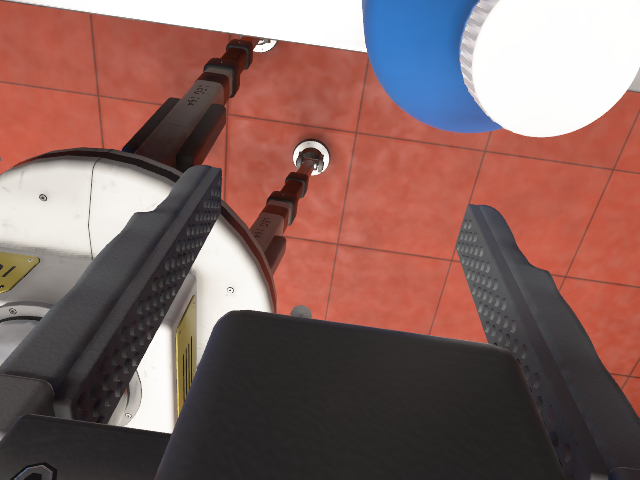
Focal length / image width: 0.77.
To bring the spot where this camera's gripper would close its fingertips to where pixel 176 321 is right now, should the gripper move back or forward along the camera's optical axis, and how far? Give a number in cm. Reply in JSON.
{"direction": "forward", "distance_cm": 23.2}

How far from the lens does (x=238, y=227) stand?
18.96 inches

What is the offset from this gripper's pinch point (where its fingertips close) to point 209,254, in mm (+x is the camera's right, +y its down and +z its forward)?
(-109, 24, 293)

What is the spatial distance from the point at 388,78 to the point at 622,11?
88 millimetres

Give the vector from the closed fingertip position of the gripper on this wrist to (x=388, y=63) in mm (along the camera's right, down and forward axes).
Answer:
(17, -53, 11)

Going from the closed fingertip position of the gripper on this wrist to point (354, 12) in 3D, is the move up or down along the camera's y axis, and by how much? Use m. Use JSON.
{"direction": "up", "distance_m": 0.131}

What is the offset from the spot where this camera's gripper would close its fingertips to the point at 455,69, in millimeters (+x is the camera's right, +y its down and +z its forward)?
(34, -41, -15)

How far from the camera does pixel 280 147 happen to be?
1.301 m

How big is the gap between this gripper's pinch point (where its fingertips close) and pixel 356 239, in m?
1.256

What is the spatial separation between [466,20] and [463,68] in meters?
0.012

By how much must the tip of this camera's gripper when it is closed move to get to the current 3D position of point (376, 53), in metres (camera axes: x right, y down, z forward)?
(0.013, -0.057, 0.015)

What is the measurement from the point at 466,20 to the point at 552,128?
35mm

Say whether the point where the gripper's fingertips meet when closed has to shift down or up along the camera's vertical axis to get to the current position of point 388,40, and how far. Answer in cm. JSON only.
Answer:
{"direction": "up", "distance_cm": 5.9}

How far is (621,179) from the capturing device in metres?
1.282

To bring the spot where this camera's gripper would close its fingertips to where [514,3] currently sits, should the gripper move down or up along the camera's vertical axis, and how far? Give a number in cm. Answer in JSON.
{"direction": "up", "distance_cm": 4.0}

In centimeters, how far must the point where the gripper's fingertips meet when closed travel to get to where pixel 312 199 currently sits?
120.4

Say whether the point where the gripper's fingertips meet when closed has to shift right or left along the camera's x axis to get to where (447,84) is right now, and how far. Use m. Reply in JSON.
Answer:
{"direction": "right", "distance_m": 0.034}

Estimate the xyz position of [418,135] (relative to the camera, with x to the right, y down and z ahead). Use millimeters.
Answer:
(249, -264, 1261)

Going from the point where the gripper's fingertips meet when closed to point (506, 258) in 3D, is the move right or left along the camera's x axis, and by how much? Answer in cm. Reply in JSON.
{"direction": "right", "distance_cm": 4.2}

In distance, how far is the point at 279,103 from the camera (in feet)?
4.084
